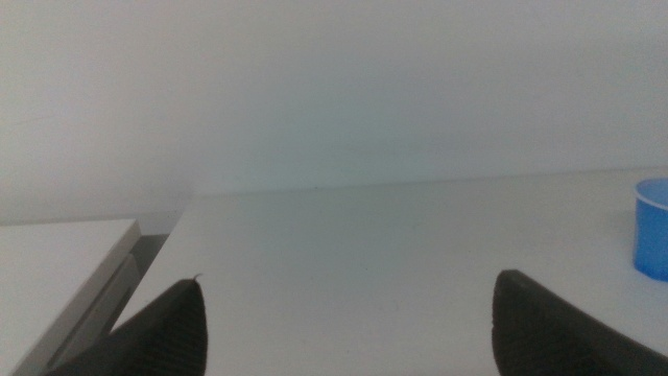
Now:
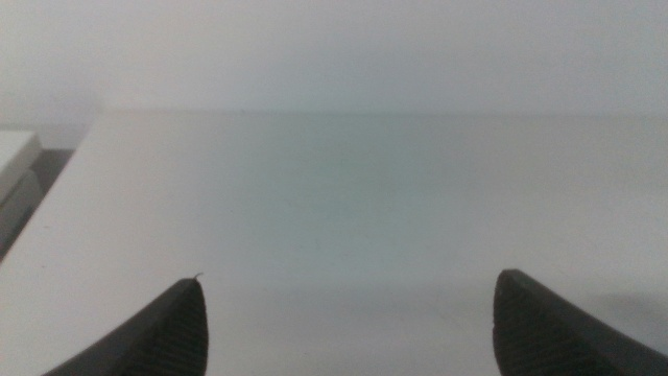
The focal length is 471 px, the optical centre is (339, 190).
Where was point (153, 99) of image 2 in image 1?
[238, 184]
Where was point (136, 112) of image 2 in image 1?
[222, 197]
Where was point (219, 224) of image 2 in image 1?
[301, 296]
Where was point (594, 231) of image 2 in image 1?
out of view
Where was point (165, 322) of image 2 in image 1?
on the gripper
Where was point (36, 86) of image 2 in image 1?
[137, 179]
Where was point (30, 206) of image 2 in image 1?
[130, 287]
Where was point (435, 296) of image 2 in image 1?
hidden
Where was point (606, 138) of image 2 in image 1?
out of view
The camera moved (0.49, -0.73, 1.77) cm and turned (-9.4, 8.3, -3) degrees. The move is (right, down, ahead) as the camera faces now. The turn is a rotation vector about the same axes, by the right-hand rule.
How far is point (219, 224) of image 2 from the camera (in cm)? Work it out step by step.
Same point in image 1: (301, 296)
Lens distortion: small
Corrected for the turn = (301, 296) rotated by (9.4, -8.3, 3) degrees = (229, 215)
Disparity in x = 229 - 219 = 10 px
Pixels from centre = 229 - 339 = -110 px
Depth = (focal length · move right - pixels from centre · move ahead) / disparity = (471 · 0.49 - (-110) · 1.77) / 10 = (230.79 - (-194.7)) / 10 = 425.49 / 10 = 42.5 cm
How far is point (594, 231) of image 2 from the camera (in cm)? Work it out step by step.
Same point in image 1: out of view, so can't triangulate
Depth by eye ≈ 44.2 cm
